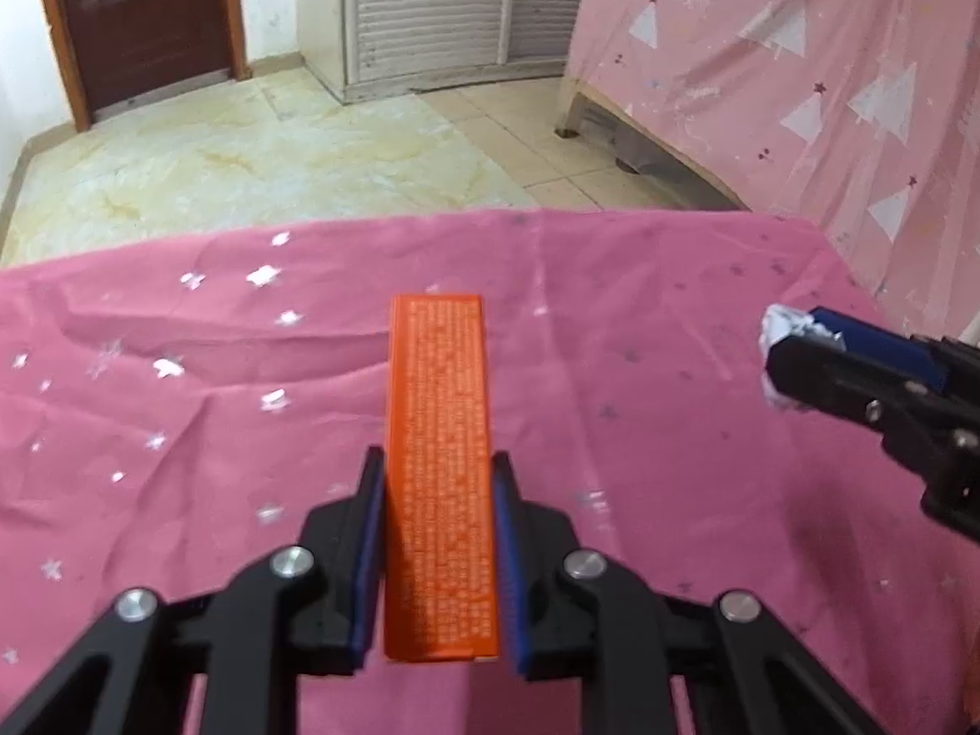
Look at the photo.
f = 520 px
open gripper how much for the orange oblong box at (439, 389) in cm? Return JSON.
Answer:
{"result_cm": 2.2}
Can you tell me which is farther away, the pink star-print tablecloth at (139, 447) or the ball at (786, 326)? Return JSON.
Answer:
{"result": "pink star-print tablecloth"}
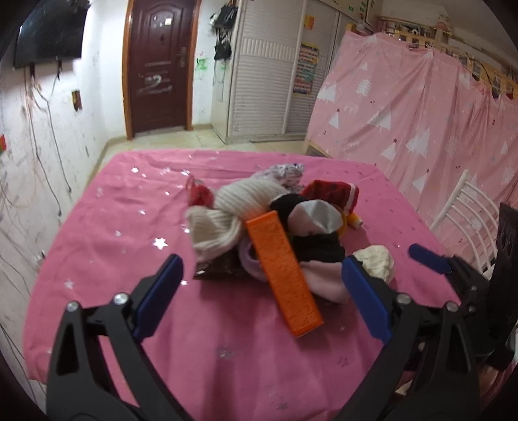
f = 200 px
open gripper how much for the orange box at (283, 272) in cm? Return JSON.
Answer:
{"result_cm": 2.4}
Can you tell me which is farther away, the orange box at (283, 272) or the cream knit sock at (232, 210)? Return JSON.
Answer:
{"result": "cream knit sock"}
